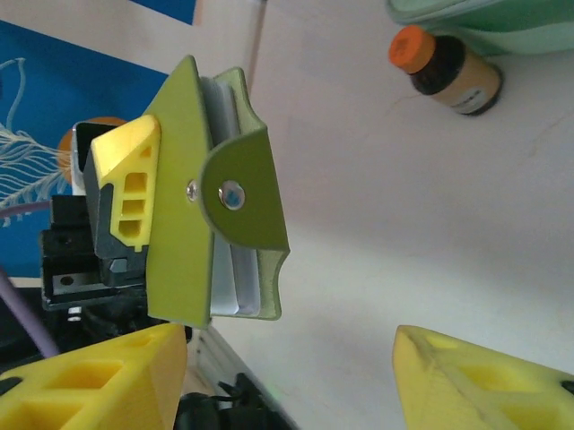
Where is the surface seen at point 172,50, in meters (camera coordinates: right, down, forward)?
(-0.220, -0.321, 0.683)

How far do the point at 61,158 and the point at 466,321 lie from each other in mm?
654

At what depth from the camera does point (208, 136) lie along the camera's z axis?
0.417 feet

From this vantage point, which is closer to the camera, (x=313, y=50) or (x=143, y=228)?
(x=143, y=228)

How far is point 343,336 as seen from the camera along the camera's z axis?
1.319 ft

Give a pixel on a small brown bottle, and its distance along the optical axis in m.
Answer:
[453, 73], 0.251 m

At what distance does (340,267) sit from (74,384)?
0.369 metres

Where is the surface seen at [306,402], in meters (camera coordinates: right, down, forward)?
(0.026, 0.237, 0.441)

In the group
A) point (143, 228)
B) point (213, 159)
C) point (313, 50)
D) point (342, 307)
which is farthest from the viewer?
point (313, 50)

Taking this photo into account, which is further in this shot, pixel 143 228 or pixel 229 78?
pixel 143 228

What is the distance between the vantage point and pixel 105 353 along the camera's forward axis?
0.074 meters

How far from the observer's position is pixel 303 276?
48.3cm

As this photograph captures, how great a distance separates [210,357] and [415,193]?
1.865ft

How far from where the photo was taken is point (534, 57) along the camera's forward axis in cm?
26.6

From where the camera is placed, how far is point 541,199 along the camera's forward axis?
249 mm

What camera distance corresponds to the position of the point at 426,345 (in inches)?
3.06

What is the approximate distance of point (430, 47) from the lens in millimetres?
238

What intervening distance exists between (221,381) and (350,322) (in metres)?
0.385
